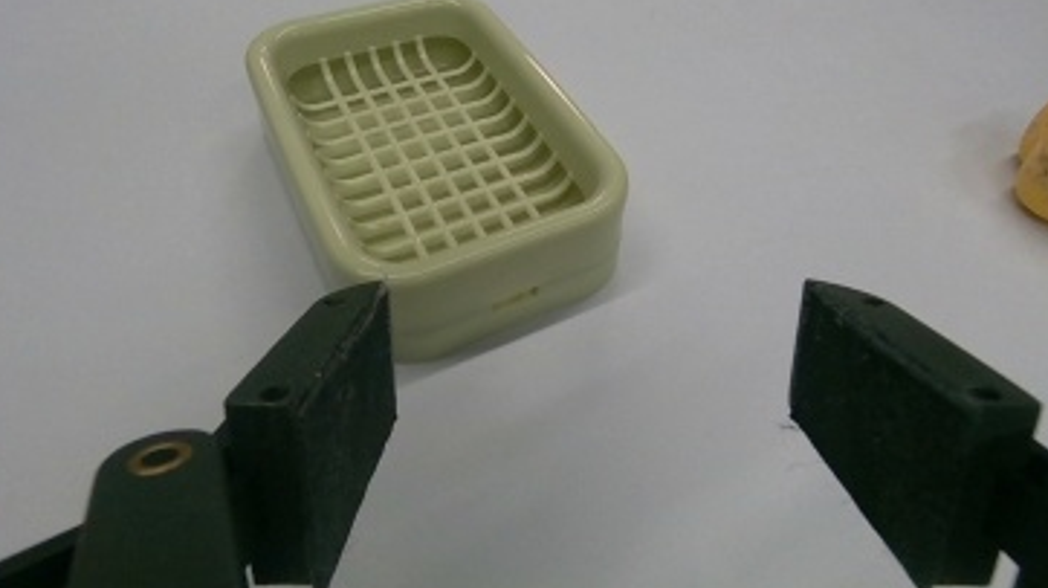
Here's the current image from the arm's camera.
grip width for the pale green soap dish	8.5 centimeters
